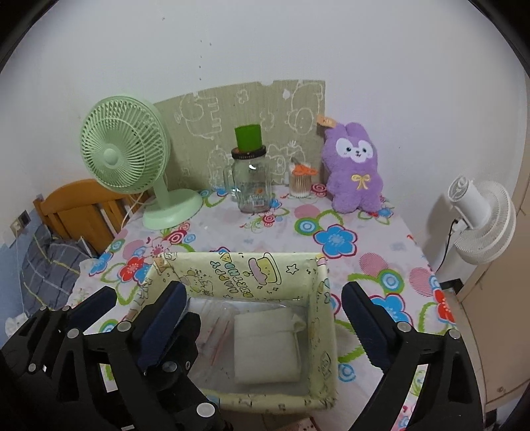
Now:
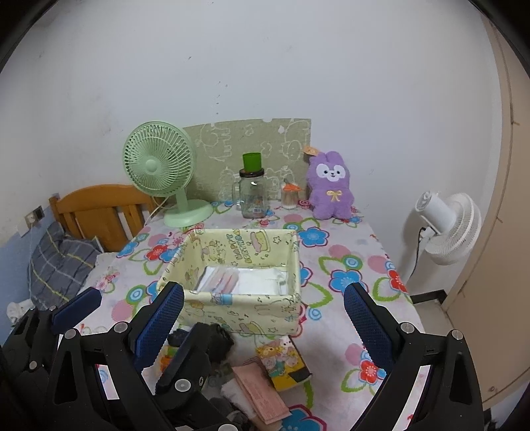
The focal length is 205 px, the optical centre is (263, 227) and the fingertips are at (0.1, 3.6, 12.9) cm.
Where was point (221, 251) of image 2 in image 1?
[205, 283]
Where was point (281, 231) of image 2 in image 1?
[299, 256]
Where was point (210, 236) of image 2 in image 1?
[186, 264]
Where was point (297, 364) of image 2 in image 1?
out of view
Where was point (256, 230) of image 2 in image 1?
[258, 256]
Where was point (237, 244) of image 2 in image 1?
[229, 275]
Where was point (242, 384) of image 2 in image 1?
out of view
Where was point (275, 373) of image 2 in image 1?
out of view
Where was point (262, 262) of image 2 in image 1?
[269, 296]
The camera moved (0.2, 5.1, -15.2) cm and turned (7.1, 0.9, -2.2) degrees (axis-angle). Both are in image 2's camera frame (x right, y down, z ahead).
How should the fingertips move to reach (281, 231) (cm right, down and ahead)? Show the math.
Match in image 1: (299, 256)
Lens distortion: small
Corrected for the turn = (299, 256) rotated by (-7.1, -0.9, 2.2) degrees = (295, 284)
Disparity in y = 284 - 231 = 53 px
Pixels from centre = 284 - 227 = 57 px
Depth = (focal length · move down - pixels from centre · move ahead) / disparity = (205 · 5.1 - 57 · (-15.2)) / 53 = (1045.5 - (-866.4)) / 53 = 1911.9 / 53 = 36.1 cm
Right of the camera = (x - centre x) · depth / focal length = (281 - 263) · 36.1 / 205 = 3.2 cm
Down from the camera = (y - centre y) · depth / focal length = (231 - 227) · 36.1 / 205 = 0.7 cm
From the fingertips = (right, down, depth) - fingertips = (3.2, 0.7, 36.1) - (0.1, 3.6, 12.9) = (3.1, -2.9, 23.2) cm
If I closed now, would that point be between the fingertips? no
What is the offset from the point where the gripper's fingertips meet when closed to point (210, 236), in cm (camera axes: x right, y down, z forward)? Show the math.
Match in image 1: (186, 264)
Lens distortion: small
Corrected for the turn = (186, 264) rotated by (-7.1, -0.9, 2.2) degrees = (178, 288)
Disparity in y = 288 - 236 = 52 px
Pixels from centre = 288 - 227 = 61 px
Depth = (focal length · move down - pixels from centre · move ahead) / disparity = (205 · 5.1 - 61 · (-15.2)) / 52 = (1045.5 - (-927.2)) / 52 = 1972.7 / 52 = 37.9 cm
Right of the camera ≈ -10.1 cm
Down from the camera ≈ 1.8 cm
From the fingertips = (right, down, depth) - fingertips = (-10.1, 1.8, 37.9) - (0.1, 3.6, 12.9) = (-10.2, -1.8, 25.0) cm
If I closed now, would that point be between the fingertips? no
